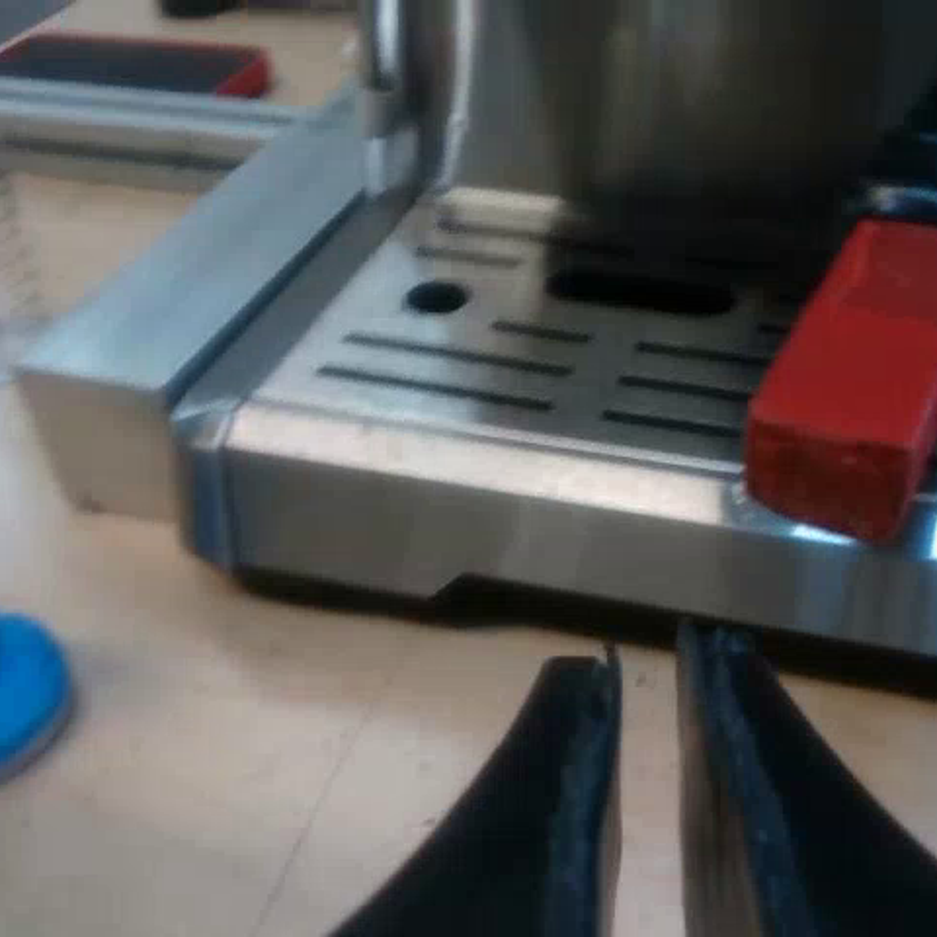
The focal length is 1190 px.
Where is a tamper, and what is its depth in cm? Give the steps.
Pixel: (24, 686)
Opposite edges: (36, 621), (36, 754)
Apparent span = 754 - 621 = 133 px
Actual span ≈ 3.5 cm
Distance from the camera = focal length * actual span / apparent span = 1190 * 3.5 / 133 = 31.3 cm
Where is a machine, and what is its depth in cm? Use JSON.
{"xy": [487, 498], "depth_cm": 28.9}
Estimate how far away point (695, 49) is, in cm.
34.1
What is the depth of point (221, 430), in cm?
30.6
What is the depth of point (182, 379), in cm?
33.2
